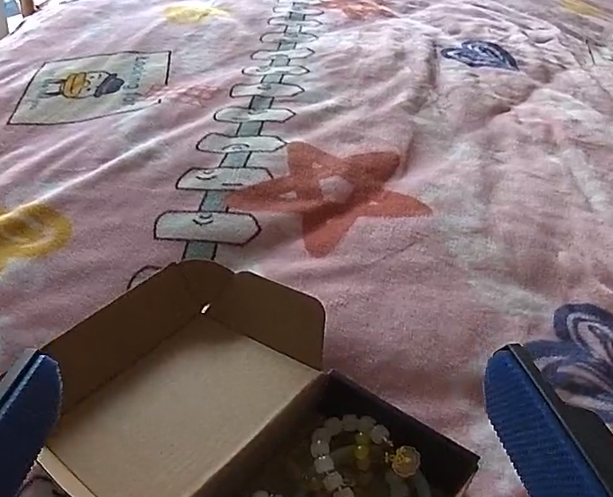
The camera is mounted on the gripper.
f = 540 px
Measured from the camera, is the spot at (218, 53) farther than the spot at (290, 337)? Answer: Yes.
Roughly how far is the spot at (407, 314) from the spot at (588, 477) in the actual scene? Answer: Around 11.6 in.
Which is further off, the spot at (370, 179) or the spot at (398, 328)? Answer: The spot at (370, 179).
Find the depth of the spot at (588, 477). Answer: Around 3.1 in.
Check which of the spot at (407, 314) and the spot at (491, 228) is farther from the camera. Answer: The spot at (491, 228).
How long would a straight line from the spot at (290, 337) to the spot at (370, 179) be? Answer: Around 8.6 in.
